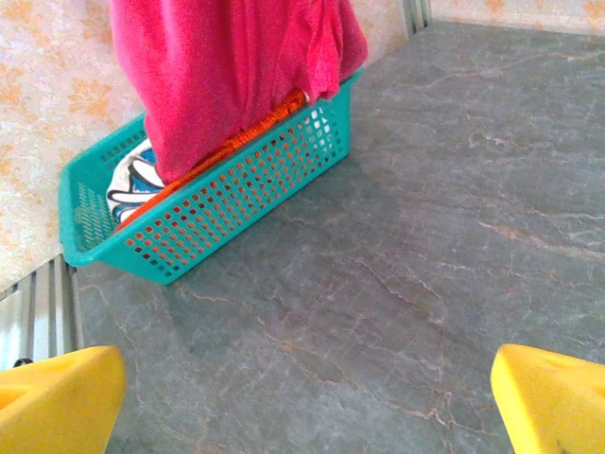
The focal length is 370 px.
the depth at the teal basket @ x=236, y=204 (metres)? roughly 0.397 m
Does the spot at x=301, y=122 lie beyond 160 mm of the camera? yes
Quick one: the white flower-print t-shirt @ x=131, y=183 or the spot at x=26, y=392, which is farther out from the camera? the white flower-print t-shirt @ x=131, y=183
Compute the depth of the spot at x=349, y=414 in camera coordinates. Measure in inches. roughly 10.2 in
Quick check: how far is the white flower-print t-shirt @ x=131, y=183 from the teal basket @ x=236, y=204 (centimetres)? roughly 20.4 cm
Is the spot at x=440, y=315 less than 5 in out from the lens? no
